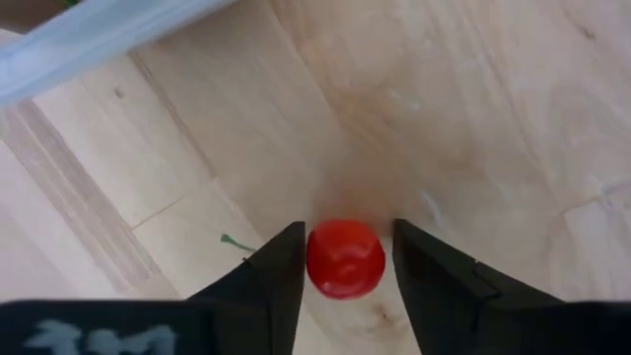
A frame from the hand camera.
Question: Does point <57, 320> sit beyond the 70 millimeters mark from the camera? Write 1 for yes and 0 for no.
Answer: 0

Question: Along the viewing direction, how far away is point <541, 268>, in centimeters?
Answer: Its depth is about 10.3 centimeters.

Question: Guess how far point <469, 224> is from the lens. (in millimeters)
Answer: 103 millimeters from the camera.

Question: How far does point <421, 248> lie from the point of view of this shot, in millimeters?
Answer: About 81 millimeters.

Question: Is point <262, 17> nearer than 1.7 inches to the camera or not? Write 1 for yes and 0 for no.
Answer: 0

